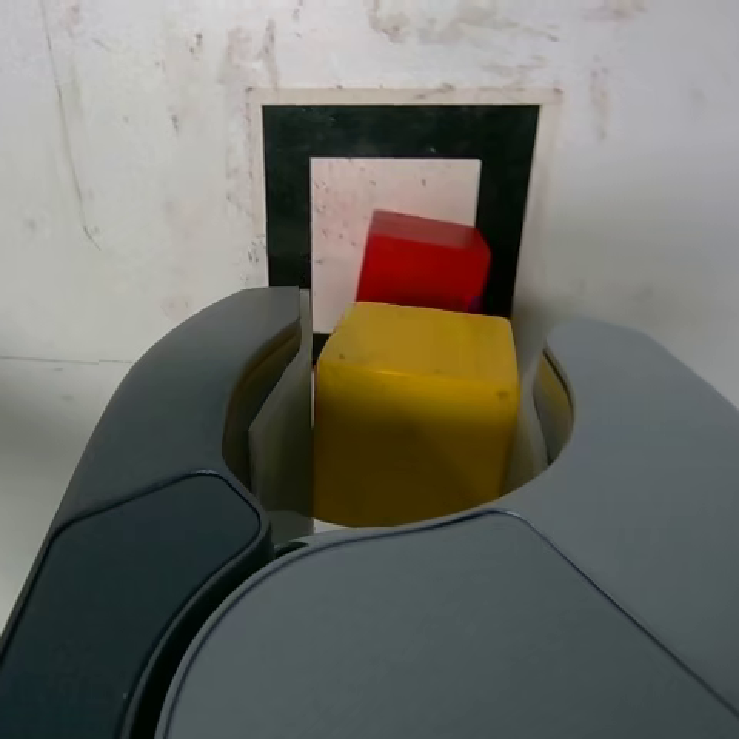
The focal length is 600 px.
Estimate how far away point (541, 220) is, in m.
0.218
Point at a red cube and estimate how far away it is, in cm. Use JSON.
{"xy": [424, 262], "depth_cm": 19.1}
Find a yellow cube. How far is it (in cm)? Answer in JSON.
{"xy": [416, 384], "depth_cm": 11.2}
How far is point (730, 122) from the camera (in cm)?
19.4
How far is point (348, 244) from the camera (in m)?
0.234
